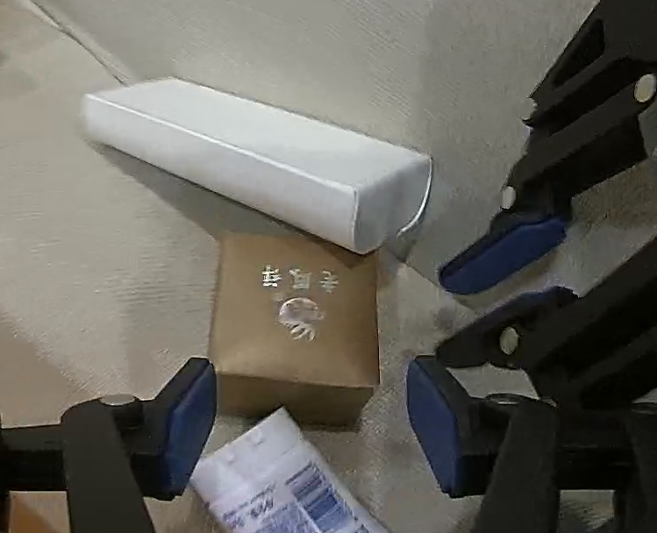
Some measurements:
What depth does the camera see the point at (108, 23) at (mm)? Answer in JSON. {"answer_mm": 313}
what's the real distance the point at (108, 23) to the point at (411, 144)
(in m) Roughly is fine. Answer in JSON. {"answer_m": 0.18}
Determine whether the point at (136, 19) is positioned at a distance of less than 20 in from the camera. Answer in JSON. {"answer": true}
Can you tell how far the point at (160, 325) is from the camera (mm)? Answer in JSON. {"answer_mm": 244}
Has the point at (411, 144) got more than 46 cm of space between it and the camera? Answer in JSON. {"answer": false}
